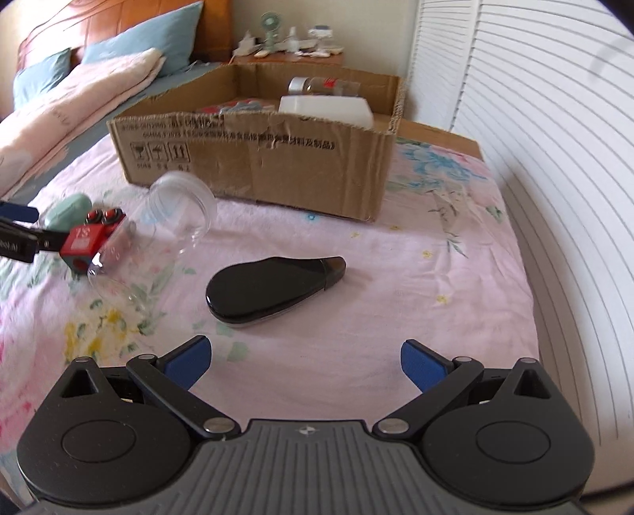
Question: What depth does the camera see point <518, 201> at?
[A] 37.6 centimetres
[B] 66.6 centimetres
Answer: A

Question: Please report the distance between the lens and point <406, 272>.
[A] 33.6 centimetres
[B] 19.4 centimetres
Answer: B

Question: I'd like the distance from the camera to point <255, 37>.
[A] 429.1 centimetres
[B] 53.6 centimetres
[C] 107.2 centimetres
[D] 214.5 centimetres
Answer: C

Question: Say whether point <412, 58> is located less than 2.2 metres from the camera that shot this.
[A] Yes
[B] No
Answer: A

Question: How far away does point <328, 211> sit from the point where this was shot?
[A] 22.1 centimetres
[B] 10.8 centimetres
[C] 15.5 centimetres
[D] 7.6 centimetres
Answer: A

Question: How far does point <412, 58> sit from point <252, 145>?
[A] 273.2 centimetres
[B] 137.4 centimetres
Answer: B

